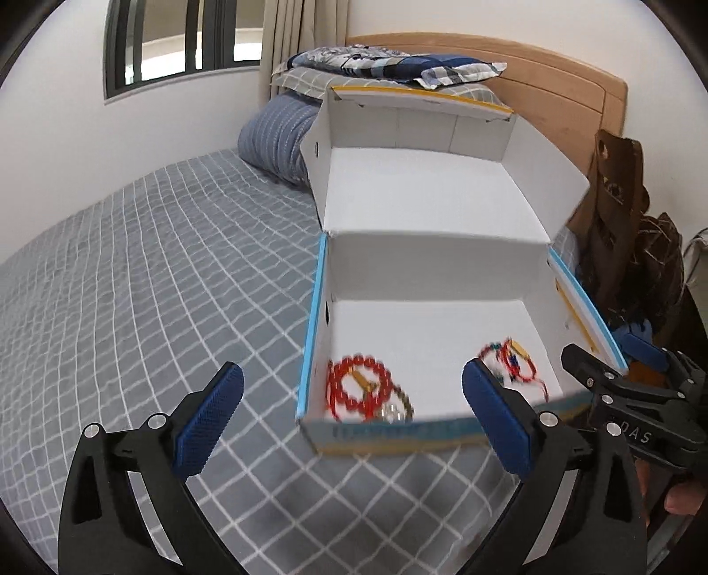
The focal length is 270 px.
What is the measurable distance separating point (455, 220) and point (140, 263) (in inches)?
25.22

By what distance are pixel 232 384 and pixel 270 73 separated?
1.201 m

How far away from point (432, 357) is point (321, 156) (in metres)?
0.296

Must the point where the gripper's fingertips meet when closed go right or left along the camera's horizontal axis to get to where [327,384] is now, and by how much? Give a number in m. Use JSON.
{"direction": "left", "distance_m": 0.028}

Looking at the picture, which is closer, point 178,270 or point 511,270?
point 511,270

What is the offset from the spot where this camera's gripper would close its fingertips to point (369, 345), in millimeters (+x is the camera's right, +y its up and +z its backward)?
(22, -36, -213)

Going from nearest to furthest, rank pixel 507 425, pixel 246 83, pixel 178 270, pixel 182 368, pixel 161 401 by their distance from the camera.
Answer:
pixel 507 425 → pixel 161 401 → pixel 182 368 → pixel 178 270 → pixel 246 83

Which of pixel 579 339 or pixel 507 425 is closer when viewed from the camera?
pixel 507 425

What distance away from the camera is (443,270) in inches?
14.23

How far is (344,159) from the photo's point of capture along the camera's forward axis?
41.4cm

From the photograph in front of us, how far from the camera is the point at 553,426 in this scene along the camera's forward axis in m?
0.057

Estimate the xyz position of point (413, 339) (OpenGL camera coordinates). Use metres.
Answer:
(0.082, -0.064, -0.350)

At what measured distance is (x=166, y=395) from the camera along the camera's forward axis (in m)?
0.257

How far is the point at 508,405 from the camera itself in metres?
0.072

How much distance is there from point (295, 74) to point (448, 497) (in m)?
1.054

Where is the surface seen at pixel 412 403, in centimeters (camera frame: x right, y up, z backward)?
(6.8, -12.7, -28.3)

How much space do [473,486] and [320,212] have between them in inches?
13.77

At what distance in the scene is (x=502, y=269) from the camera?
35.8 cm

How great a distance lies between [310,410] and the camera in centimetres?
18.5

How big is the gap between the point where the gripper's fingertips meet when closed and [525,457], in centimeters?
9.2

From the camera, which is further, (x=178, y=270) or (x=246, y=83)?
(x=246, y=83)

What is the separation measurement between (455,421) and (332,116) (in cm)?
45.8

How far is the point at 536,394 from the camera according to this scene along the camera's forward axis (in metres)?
0.278

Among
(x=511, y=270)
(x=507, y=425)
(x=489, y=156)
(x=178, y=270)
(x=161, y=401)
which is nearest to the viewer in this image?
(x=507, y=425)

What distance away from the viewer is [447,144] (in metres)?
0.427

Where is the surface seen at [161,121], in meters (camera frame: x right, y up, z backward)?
(-0.742, 0.660, -0.710)

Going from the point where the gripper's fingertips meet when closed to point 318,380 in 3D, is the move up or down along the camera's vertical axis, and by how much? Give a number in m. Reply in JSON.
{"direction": "down", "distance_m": 0.046}
